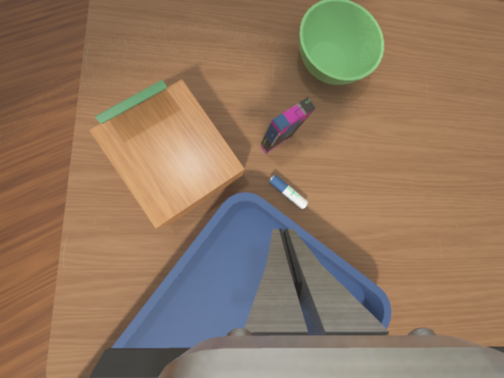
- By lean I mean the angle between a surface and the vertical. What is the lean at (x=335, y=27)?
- 38 degrees.
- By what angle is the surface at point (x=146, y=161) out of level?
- 0 degrees.
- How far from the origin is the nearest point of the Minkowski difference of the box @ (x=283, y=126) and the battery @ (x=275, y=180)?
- 0.9 inches.
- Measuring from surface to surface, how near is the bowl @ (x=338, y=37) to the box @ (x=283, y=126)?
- 2.1 inches.
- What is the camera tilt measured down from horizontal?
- 81 degrees.
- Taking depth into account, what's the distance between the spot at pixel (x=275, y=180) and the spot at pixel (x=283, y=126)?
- 2.5 inches.
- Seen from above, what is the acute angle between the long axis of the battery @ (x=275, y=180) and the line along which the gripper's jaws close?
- 39 degrees.
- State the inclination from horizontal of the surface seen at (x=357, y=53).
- 49 degrees.
